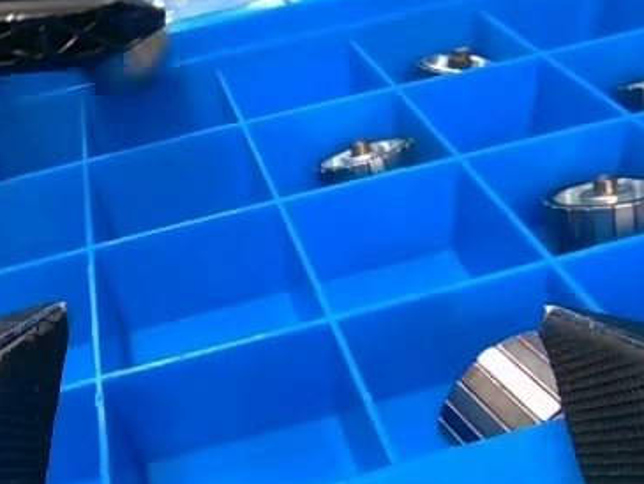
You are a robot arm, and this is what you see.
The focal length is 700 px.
1. Is the camera more than 10 inches away from the roller seen at x=503, y=391? Reply YES or NO.
NO
2. When you look at this photo, can you tell me which of the two, the spot at pixel x=445, y=106 or the spot at pixel x=602, y=415, is positioned farther away from the camera that took it?
spot at pixel x=445, y=106
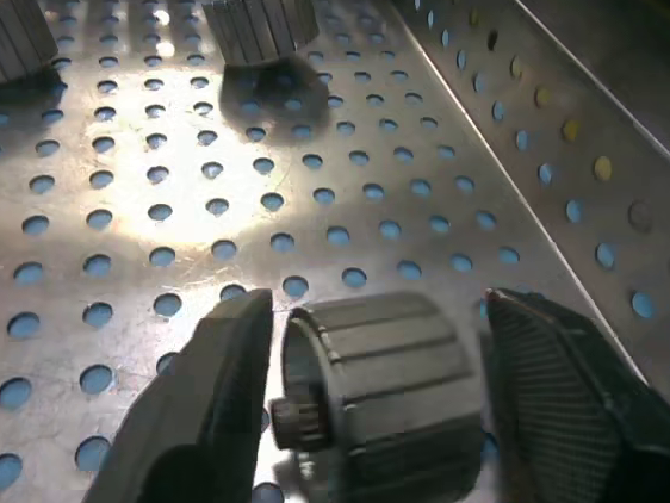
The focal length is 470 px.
3. Is the camera more than 6 inches away from the spot at pixel x=334, y=312? Reply YES or NO.
NO
4. When you look at this photo, can you tell me which of the two, the spot at pixel x=122, y=44 or the spot at pixel x=320, y=222, is positioned farther away from the camera that took it?
spot at pixel x=122, y=44
